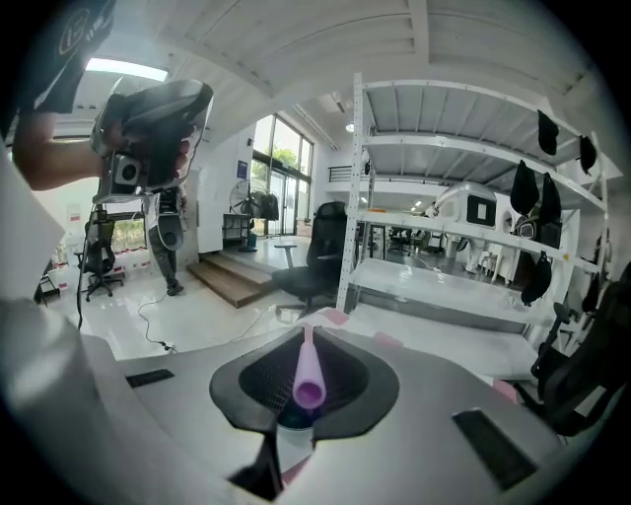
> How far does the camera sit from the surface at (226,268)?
Estimated at 2042 millimetres.
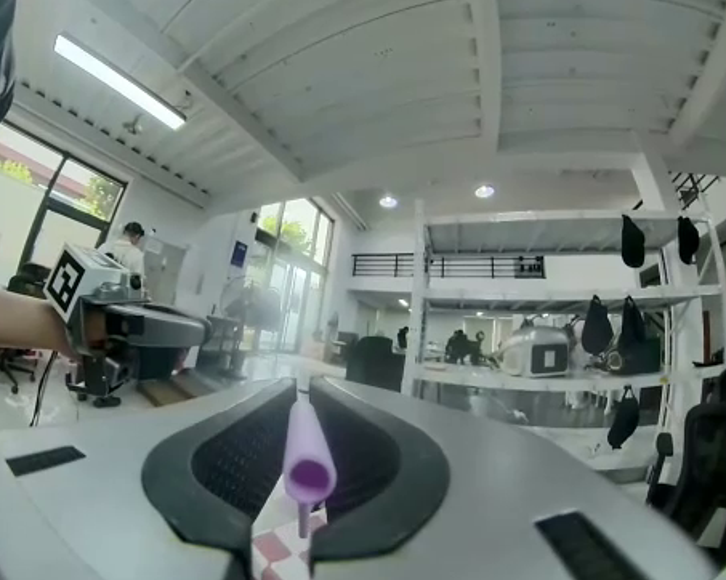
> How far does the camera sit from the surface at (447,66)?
Estimated at 1241 millimetres.
